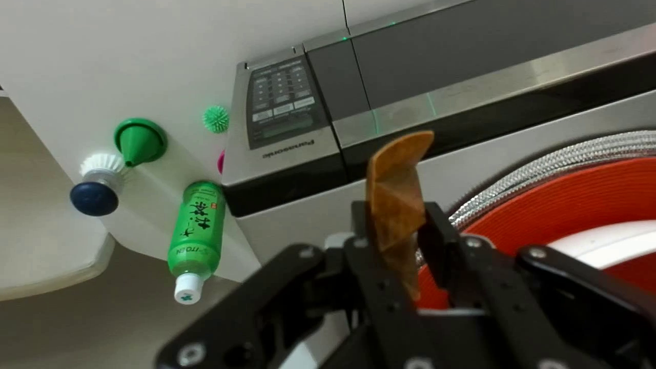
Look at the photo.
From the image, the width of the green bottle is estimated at 6.7 centimeters.
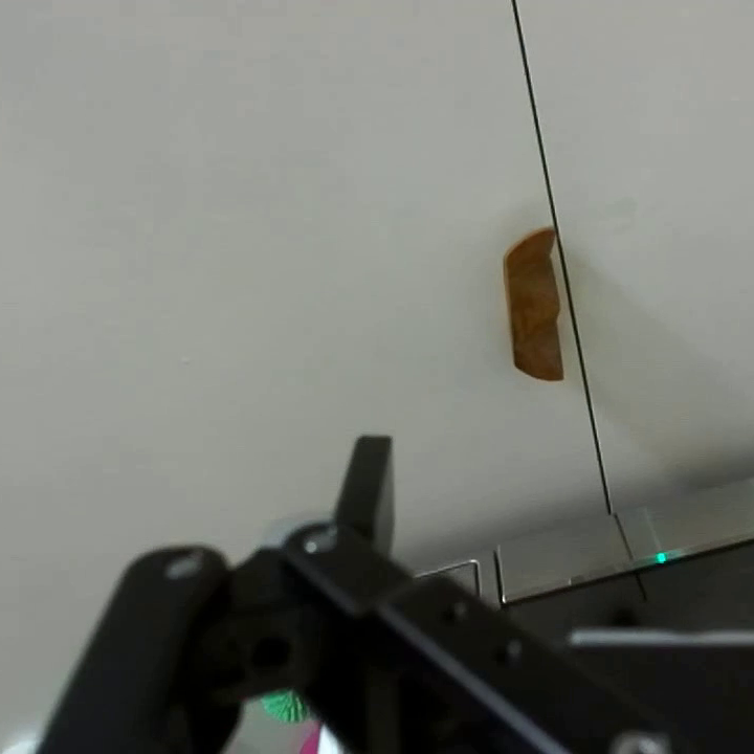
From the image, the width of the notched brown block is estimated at 2.4 centimeters.
